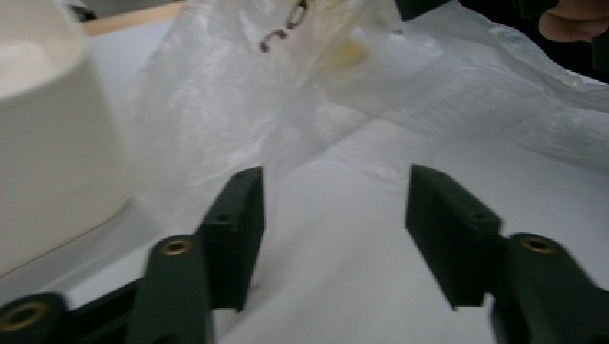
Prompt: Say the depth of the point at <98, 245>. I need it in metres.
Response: 0.175 metres

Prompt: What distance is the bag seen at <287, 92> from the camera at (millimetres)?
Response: 281 millimetres

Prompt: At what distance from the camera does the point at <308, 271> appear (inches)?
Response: 6.8 inches

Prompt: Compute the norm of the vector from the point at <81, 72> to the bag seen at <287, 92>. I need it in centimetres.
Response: 17.3 centimetres

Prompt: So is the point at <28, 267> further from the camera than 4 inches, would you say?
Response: Yes

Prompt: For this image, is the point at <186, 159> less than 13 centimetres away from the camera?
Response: No

